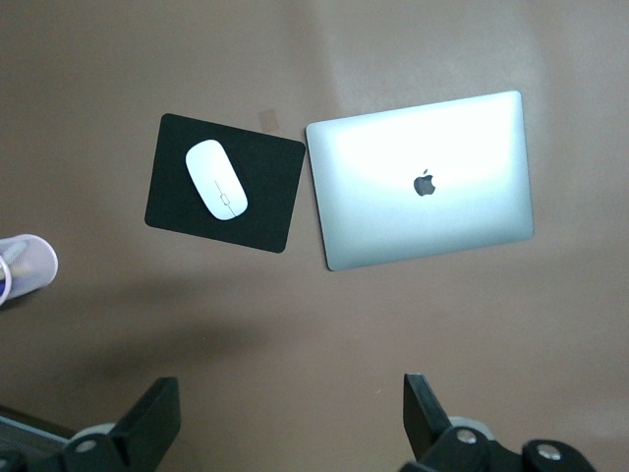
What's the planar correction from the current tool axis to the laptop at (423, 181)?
159 mm to the right / 112 mm up
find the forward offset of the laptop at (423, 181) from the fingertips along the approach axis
approx. 386 mm
